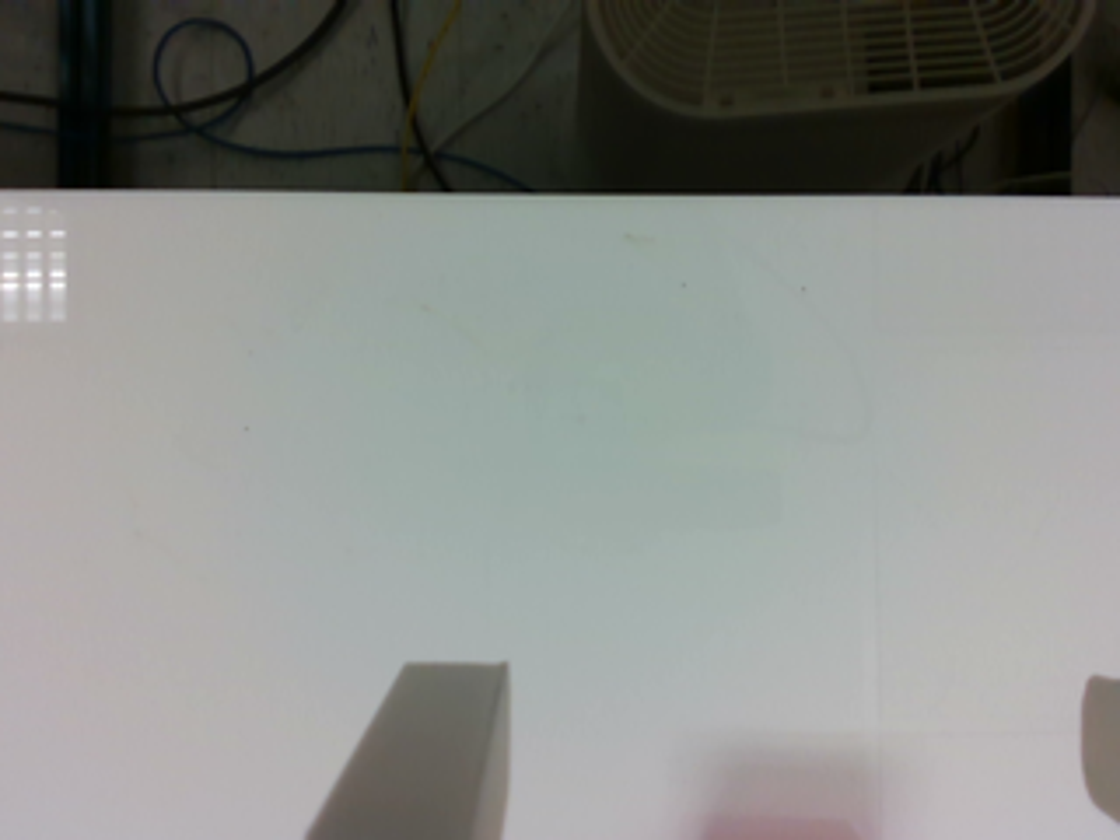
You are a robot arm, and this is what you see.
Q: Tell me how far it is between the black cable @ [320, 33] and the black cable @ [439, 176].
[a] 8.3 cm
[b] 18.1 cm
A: [b] 18.1 cm
